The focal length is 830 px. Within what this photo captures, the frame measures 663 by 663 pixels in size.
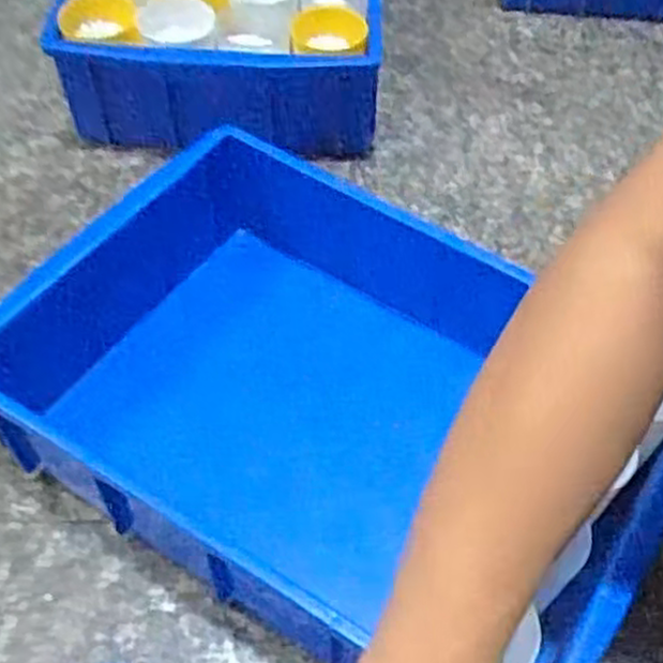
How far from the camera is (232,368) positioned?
62.0cm

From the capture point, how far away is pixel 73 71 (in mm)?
706

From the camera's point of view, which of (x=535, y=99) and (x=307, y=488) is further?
(x=535, y=99)

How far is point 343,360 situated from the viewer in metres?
0.632

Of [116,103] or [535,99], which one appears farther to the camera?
[535,99]

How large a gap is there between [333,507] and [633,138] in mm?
490

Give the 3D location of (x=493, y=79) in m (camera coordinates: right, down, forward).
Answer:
(0.165, -0.252, 0.842)

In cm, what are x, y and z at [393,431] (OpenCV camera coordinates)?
(4.5, 7.2, 58.6)

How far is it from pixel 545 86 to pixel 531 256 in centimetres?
23.3

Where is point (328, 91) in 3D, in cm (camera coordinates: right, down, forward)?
(-0.1, -20.5, 72.9)

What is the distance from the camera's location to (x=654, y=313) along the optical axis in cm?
27.2

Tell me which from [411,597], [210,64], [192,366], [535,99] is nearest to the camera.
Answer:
[411,597]

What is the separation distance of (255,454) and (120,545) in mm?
105

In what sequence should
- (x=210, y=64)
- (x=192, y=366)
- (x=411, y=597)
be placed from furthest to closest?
(x=210, y=64)
(x=192, y=366)
(x=411, y=597)

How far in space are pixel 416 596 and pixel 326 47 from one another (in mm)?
522

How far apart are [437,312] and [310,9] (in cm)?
29.7

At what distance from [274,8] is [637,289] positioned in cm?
55.1

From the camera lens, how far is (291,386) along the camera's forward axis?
61.9cm

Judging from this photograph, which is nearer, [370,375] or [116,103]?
[370,375]

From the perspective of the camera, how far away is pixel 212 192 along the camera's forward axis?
0.622 meters

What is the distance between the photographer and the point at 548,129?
0.797m

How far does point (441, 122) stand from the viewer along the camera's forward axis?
0.789 metres

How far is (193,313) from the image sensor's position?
25.40 inches
